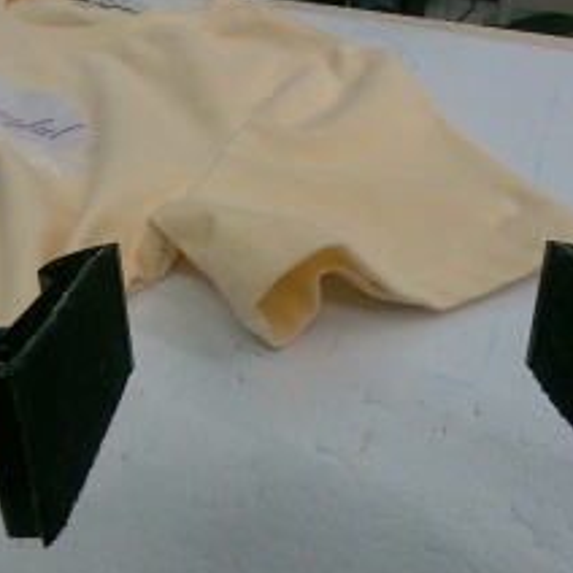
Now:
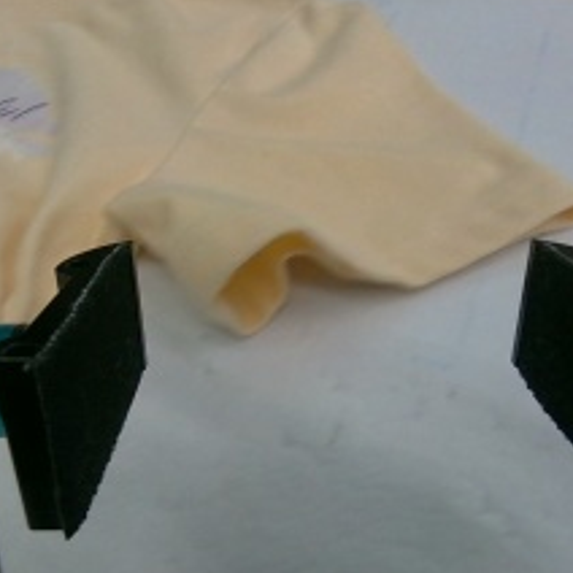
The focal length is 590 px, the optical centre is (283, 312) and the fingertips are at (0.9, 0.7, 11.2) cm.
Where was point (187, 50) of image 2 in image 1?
[220, 83]
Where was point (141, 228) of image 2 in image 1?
[183, 239]
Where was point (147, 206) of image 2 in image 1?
[189, 219]
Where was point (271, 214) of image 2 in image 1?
[311, 230]
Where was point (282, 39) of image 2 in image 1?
[310, 78]
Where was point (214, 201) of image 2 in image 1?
[257, 215]
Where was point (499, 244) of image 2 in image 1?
[520, 274]
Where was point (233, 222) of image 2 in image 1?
[277, 234]
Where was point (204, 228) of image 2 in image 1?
[248, 239]
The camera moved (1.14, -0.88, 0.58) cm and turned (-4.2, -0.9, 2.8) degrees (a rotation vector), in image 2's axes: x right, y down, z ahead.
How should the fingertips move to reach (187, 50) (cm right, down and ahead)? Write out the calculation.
Match in image 1: (220, 83)
Lens distortion: small
With the camera's turn undone = (220, 83) rotated by (4.2, 0.9, -2.8) degrees = (215, 35)
Shift in x = 215 − 187 = 28 px
Pixels from centre = 215 − 283 = -68 px
Depth = (focal length × move right − pixels from centre × move ahead) ÷ shift = (590 × 1.14 − (-68) × 0.58) ÷ 28 = (672.6 − (-39.44)) ÷ 28 = 712.04 ÷ 28 = 25.4 cm
Right of the camera = (x − centre x) × depth ÷ focal length = (187 − 283) × 25.4 ÷ 590 = -4.1 cm
Down from the camera = (y − centre y) × depth ÷ focal length = (50 − 312) × 25.4 ÷ 590 = -11.3 cm
From the fingertips = (right, down, depth) − fingertips = (-4.1, -11.3, 25.4) − (0.9, 0.7, 11.2) = (-5.0, -12.0, 14.2) cm
Between the fingers? no
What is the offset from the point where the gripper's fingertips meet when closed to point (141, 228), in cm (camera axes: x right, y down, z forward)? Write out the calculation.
Match in image 1: (183, 239)
Lens distortion: small
With the camera's turn undone = (183, 239) rotated by (4.2, 0.9, -2.8) degrees = (187, 200)
Shift in x = 187 − 141 = 46 px
Pixels from centre = 187 − 283 = -96 px
Depth = (focal length × move right − pixels from centre × move ahead) ÷ shift = (590 × 1.14 − (-96) × 0.58) ÷ 46 = (672.6 − (-55.68)) ÷ 46 = 728.28 ÷ 46 = 15.8 cm
Right of the camera = (x − centre x) × depth ÷ focal length = (141 − 283) × 15.8 ÷ 590 = -3.8 cm
Down from the camera = (y − centre y) × depth ÷ focal length = (228 − 312) × 15.8 ÷ 590 = -2.2 cm
From the fingertips = (right, down, depth) − fingertips = (-3.8, -2.2, 15.8) − (0.9, 0.7, 11.2) = (-4.7, -2.9, 4.6) cm
Between the fingers? no
